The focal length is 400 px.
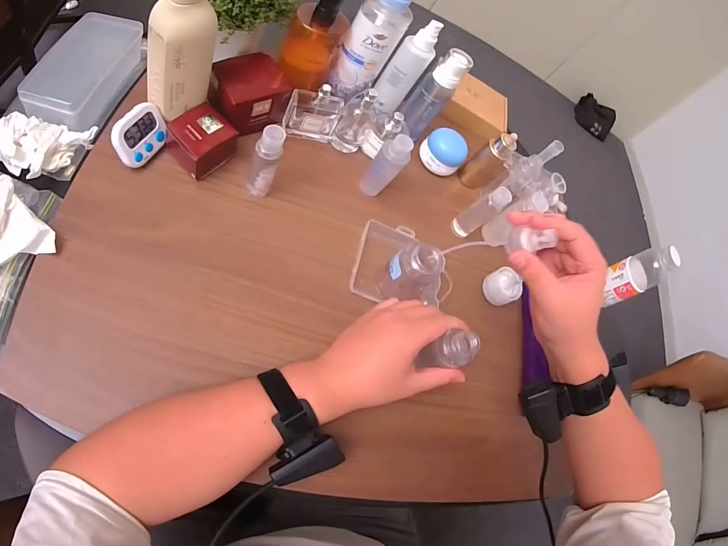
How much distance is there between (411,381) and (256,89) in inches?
16.27

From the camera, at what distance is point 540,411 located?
0.343 m

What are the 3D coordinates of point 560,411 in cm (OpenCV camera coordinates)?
(19.5, 14.1, 35.0)

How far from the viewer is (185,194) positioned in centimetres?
41.6

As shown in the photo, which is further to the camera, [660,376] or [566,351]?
[660,376]

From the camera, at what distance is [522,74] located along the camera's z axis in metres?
2.135

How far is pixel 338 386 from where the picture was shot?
0.337 metres

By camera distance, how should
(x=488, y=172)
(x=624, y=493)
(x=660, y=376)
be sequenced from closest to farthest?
(x=624, y=493) → (x=488, y=172) → (x=660, y=376)

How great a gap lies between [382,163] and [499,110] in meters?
0.345

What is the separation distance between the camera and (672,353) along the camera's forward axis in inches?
72.06

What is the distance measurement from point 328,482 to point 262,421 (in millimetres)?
129

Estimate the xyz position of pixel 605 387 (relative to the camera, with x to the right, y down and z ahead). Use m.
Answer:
(0.233, 0.114, 0.326)

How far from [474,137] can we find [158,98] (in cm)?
52.5

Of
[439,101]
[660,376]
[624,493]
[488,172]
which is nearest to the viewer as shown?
[624,493]

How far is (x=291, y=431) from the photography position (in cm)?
31.0

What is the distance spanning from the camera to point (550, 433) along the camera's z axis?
0.353 meters

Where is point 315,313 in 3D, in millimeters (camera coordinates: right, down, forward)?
(-52, 44, 423)

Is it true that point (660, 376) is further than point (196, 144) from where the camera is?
Yes

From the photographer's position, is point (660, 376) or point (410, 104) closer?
point (410, 104)

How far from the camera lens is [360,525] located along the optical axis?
0.518m

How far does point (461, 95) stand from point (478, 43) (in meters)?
1.977

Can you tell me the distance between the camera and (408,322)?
351mm

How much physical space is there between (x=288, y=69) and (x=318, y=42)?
0.057 metres
